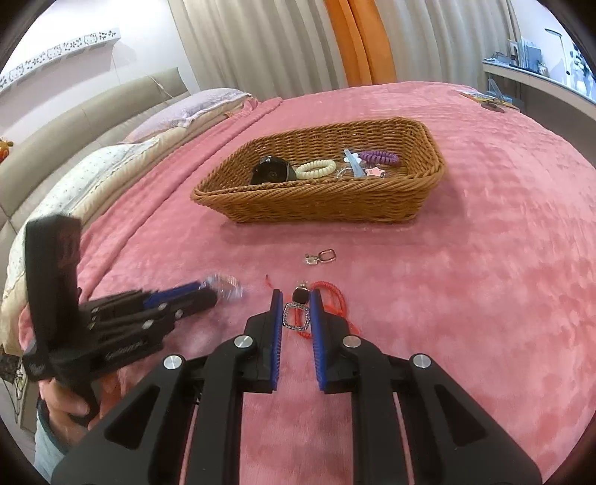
At what distance from the camera does the wicker basket at (324, 203) appear? I need it in centimeters. Tell me briefly.
21.6cm, roughly.
what is distance between the surface at (268, 303) and the wicker basket at (324, 203)
I need it in centimeters. Answer in a sentence.
That's roughly 10.6cm.
Next, the distance between the surface at (168, 146) and the surface at (230, 317). I need it in centimeters. Tell me briefly.
Around 79.4cm.
Say which is more distant from the camera: the surface at (162, 410) or the surface at (268, 303). Tell me briefly.
The surface at (268, 303), by depth.
Range to the surface at (168, 146)? I need it in centimeters. Answer in a sentence.
That's 70.8cm.
Camera-to-surface at (470, 210) range? I need it in centimeters. Tell me briefly.
Around 19.2cm.
Depth estimate for the surface at (311, 101), please. I need it in centimeters. Answer in a sentence.
It's about 92.0cm away.
